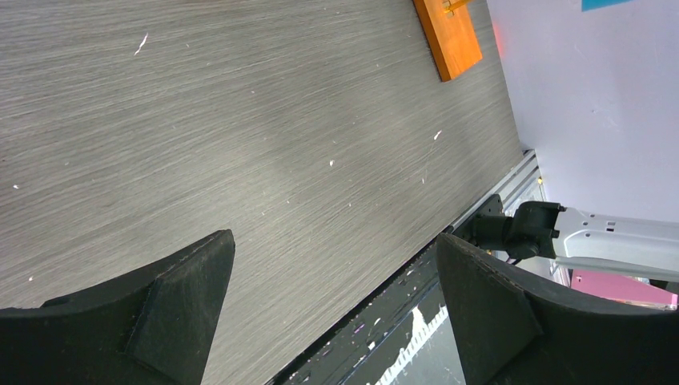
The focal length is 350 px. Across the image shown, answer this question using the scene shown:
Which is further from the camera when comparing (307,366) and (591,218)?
(591,218)

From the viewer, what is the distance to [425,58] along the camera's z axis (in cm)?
57.9

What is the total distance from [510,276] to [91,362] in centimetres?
9.8

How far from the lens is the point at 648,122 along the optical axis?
64.5 centimetres

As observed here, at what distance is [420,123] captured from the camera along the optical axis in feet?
1.86

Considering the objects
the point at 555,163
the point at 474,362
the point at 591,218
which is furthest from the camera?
the point at 555,163

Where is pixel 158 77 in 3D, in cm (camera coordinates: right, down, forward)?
(-17.4, -11.1, 33.0)

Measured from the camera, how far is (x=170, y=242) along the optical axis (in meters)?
0.33

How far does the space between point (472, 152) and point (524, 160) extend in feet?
0.69

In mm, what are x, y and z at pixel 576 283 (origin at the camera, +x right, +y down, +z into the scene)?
(640, 243, 927)

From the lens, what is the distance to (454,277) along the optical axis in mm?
124

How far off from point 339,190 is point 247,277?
0.16 metres

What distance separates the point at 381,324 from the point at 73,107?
440mm

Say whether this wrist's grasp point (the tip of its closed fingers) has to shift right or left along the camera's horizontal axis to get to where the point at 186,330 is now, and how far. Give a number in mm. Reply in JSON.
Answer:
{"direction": "left", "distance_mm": 43}

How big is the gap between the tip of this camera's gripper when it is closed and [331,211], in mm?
302

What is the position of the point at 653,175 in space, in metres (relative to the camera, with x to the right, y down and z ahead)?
(0.620, -0.036, 0.675)

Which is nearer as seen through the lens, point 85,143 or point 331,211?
point 85,143

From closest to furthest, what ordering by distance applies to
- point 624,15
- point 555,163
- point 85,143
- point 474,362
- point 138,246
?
point 474,362 → point 85,143 → point 138,246 → point 624,15 → point 555,163

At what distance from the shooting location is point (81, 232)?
290 mm

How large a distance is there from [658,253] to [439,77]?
399mm

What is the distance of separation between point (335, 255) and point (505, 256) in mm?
355

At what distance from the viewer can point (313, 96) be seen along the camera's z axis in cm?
43.9

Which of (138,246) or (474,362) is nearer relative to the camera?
(474,362)

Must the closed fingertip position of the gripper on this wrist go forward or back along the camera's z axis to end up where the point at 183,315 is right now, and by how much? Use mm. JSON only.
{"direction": "back", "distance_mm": 48}

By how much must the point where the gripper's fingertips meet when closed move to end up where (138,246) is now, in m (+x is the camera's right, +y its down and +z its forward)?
(-0.182, 0.030, 0.166)

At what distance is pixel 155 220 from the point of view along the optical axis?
0.33 m

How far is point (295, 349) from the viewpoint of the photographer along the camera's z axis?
413 millimetres
